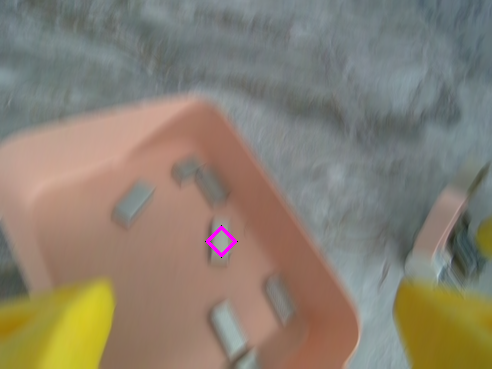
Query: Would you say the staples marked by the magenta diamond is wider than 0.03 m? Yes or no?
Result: No.
